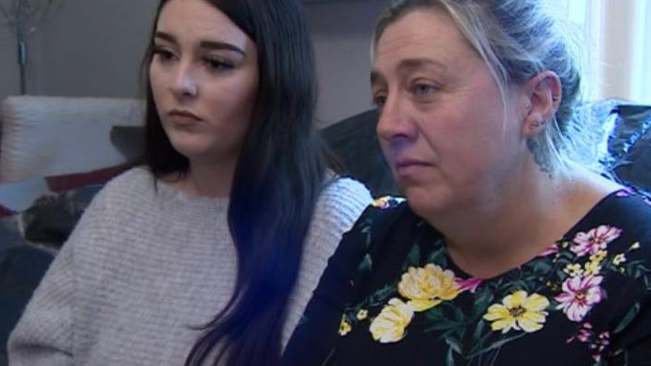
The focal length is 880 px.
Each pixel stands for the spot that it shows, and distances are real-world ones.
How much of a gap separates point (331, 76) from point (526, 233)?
65.0 inches

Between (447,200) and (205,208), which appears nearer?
(447,200)

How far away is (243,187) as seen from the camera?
1231 millimetres

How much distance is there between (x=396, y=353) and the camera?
0.95 metres

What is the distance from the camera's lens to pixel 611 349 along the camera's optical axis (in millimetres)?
815

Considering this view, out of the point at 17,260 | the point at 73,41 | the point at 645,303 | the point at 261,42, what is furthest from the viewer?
the point at 73,41

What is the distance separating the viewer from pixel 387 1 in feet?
7.53

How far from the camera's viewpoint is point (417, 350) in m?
0.93

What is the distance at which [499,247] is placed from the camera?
3.09 ft

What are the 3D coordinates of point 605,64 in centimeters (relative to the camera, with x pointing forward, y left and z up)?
(177, -57, 24)

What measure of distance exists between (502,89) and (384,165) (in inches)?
32.1

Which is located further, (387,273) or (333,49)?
(333,49)

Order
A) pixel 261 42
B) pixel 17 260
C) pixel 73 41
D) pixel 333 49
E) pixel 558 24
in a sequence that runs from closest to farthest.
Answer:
pixel 558 24, pixel 261 42, pixel 17 260, pixel 333 49, pixel 73 41

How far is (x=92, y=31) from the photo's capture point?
3.62 metres

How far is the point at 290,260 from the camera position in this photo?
1.19 m

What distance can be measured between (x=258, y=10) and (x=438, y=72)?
0.39 metres

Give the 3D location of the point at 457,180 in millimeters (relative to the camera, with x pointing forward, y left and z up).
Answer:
(908, -137, 3)

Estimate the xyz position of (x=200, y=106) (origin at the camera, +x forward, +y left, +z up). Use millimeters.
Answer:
(1195, 170, 104)

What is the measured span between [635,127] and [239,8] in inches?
27.2

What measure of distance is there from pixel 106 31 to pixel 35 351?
247 cm

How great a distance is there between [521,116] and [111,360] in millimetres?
654

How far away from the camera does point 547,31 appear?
95 cm
